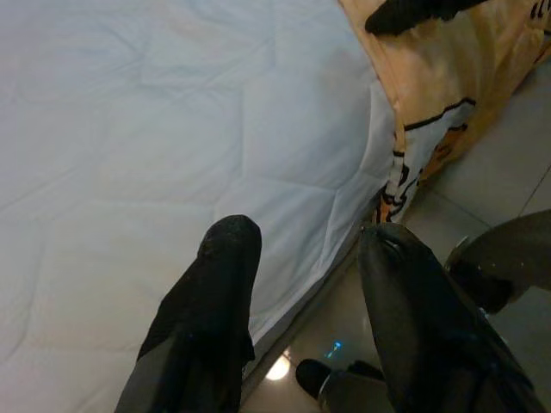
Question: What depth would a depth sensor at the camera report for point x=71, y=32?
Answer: 34.2 cm

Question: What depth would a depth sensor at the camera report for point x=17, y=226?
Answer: 26.5 cm

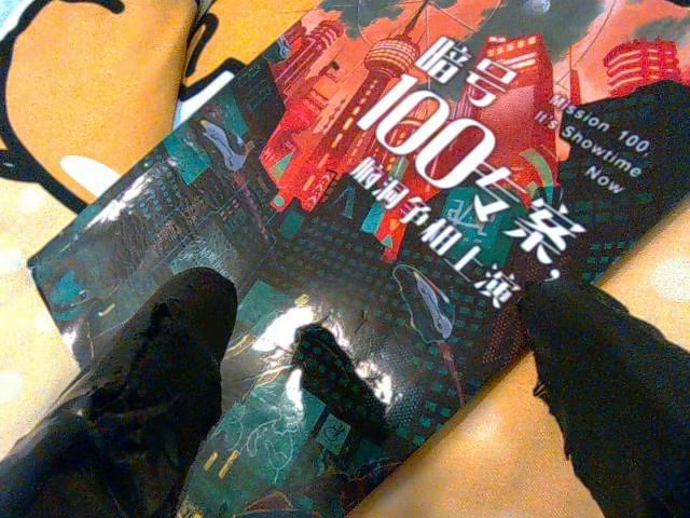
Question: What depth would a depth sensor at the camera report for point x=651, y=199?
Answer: 11.3 cm

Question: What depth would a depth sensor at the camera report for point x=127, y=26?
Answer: 19.6 cm

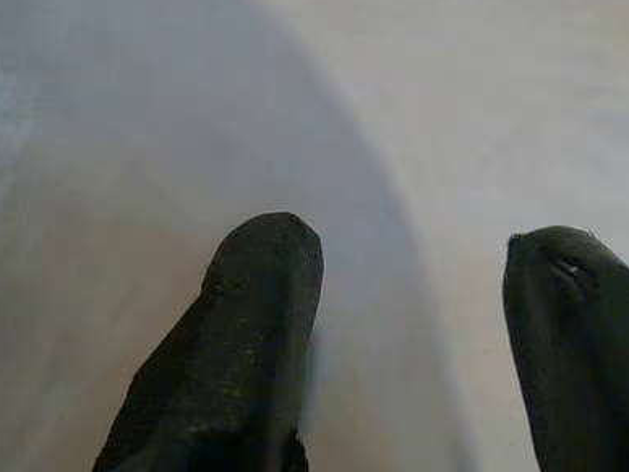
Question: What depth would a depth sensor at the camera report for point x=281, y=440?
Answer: 6.8 cm

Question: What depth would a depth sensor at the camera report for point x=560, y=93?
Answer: 53.1 cm

